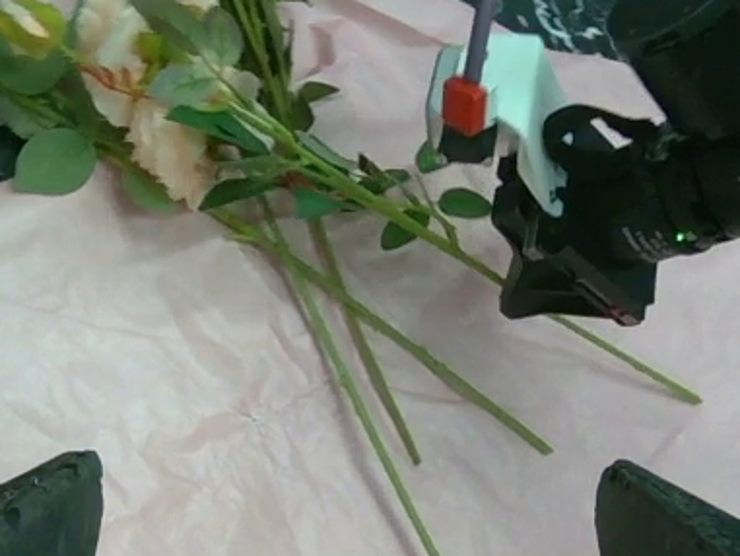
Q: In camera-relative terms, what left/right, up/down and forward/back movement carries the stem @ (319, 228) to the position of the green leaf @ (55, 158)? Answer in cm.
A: 12.7 cm to the left, 2.4 cm up, 6.6 cm back
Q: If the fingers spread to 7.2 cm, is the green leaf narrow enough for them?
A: yes
